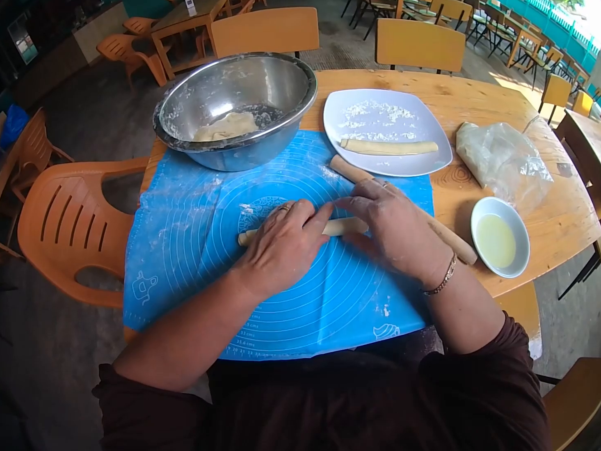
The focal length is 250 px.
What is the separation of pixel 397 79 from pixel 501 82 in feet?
7.10

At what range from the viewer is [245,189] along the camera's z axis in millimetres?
388

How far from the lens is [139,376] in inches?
7.90

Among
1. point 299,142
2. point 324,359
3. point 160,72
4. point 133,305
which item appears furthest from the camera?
point 160,72

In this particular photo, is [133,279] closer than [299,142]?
Yes

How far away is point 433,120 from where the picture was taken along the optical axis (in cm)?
43.3

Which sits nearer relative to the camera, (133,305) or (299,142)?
(133,305)

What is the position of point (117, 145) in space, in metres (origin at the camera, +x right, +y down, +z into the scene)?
(-1.362, -0.594, 1.451)

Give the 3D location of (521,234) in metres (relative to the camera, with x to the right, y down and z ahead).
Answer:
(0.367, 0.017, 0.298)

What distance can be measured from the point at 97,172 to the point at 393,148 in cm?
96.9

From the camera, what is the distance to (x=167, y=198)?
1.241 feet

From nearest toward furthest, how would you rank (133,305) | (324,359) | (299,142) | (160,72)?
(133,305)
(324,359)
(299,142)
(160,72)

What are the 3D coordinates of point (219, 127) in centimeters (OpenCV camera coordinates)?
(-13.6, -16.6, 38.8)

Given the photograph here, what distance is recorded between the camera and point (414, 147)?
39.3 centimetres

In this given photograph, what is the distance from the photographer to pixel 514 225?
12.04 inches

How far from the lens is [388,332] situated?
0.960ft

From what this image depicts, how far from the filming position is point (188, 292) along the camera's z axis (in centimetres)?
32.1

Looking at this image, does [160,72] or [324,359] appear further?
[160,72]

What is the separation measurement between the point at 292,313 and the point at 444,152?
1.259 ft

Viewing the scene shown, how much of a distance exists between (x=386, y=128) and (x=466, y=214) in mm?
213

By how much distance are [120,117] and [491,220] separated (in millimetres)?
2292

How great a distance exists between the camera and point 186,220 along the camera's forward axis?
369 mm

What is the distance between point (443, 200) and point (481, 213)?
0.07 meters
